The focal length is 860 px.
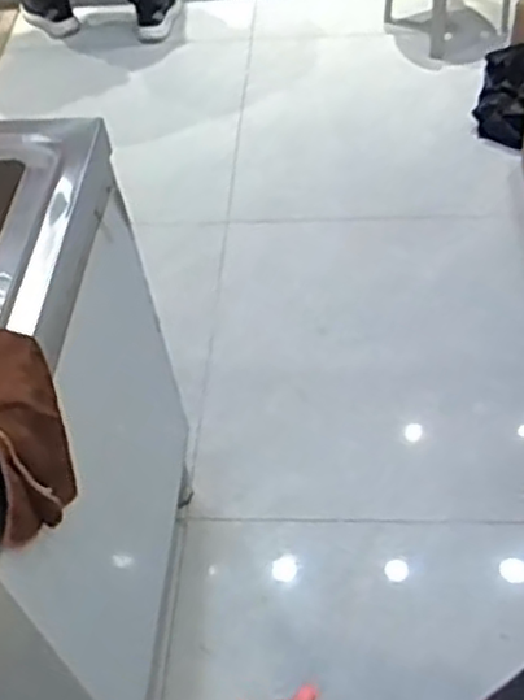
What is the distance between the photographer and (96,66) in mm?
2440

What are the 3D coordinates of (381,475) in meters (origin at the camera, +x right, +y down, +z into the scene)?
(0.225, 0.236, 1.591)

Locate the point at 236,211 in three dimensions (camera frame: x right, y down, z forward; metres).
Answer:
(-0.059, -0.329, 2.046)

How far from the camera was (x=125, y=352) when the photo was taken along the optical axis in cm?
145.9

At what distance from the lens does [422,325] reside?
1794 millimetres

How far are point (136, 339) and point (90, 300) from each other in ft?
0.332

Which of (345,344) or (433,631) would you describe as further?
(345,344)

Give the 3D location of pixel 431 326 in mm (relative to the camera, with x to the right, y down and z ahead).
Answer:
(356, -48, 1789)

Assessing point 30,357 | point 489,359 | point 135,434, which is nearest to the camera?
point 30,357

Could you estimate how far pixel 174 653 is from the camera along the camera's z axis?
1.378 m

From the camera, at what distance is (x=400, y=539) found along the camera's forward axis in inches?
59.03

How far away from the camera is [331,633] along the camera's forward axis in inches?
55.93

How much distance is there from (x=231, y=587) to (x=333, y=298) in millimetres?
695

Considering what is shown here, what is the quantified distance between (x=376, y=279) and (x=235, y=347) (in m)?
0.352

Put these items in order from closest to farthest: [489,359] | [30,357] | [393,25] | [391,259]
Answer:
1. [30,357]
2. [489,359]
3. [391,259]
4. [393,25]

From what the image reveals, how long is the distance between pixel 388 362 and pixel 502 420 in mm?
255

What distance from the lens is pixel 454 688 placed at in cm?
138.0

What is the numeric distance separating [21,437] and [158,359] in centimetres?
71.8

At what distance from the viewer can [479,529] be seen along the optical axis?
1491 millimetres

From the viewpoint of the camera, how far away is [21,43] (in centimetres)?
256.2

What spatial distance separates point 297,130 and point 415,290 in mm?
600

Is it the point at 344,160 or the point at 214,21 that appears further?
the point at 214,21

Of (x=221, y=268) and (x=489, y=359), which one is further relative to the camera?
(x=221, y=268)
